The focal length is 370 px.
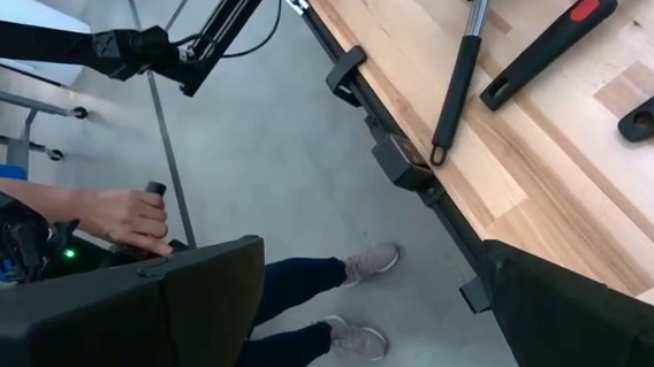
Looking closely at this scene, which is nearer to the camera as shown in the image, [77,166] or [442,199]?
[442,199]

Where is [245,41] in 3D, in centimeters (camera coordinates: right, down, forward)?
(-44.1, -77.3, 207.0)

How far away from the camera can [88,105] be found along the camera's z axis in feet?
12.564

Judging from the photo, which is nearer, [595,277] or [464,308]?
[595,277]

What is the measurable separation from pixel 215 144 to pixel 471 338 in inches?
67.64

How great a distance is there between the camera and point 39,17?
369.7cm

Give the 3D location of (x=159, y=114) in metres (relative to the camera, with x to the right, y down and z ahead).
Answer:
(-1.235, -0.509, 2.812)

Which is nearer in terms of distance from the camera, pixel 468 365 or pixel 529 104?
pixel 529 104

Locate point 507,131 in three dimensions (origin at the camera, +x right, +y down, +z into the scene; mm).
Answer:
(165, -47, 335)

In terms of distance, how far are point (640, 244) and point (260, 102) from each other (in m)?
1.912

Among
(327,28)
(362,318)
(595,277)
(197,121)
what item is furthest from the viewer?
(197,121)

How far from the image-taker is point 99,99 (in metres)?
3.665

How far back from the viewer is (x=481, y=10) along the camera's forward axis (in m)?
0.352

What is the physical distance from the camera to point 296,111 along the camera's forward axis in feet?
5.948

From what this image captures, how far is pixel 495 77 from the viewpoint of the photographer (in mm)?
352

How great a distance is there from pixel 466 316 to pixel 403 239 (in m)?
0.323

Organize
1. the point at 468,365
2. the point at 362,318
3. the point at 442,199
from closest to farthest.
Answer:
1. the point at 442,199
2. the point at 468,365
3. the point at 362,318

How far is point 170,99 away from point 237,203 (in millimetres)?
1246

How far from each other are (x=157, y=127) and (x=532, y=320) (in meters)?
3.040

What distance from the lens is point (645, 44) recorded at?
0.280 meters

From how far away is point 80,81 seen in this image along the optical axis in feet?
13.396

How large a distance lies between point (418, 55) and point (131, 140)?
3124mm

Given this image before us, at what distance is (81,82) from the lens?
4.075m
